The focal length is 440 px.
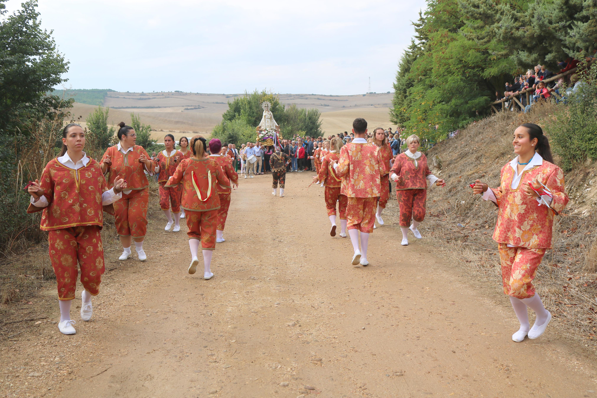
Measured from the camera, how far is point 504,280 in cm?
416

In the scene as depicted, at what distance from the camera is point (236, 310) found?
201 inches

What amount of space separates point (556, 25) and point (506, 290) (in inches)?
374

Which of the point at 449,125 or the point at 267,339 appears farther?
the point at 449,125

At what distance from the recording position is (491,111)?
17781 mm

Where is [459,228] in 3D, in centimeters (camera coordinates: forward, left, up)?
(925, -336, -61)

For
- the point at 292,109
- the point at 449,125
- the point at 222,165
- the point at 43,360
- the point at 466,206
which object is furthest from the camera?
the point at 292,109

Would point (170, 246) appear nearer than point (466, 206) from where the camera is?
Yes

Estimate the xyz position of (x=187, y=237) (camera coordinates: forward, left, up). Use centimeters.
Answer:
(898, 224, -78)

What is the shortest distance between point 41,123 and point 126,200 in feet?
14.0

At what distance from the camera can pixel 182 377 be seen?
361cm

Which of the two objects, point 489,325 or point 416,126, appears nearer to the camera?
point 489,325

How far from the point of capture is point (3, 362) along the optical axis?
386 cm

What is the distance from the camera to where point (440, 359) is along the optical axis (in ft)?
12.6

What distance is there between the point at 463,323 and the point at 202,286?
333 centimetres

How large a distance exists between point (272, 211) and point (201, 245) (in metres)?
5.58

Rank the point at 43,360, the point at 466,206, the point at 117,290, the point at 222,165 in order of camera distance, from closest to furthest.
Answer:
1. the point at 43,360
2. the point at 117,290
3. the point at 222,165
4. the point at 466,206

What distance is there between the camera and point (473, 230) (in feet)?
29.3

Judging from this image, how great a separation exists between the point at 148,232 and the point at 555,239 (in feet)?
25.0

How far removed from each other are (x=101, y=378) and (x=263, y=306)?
202 centimetres

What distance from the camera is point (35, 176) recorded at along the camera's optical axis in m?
8.27

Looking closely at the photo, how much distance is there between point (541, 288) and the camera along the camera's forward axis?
5438mm

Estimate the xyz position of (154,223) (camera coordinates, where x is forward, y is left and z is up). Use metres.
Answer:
(10.38, 3.36, -0.57)
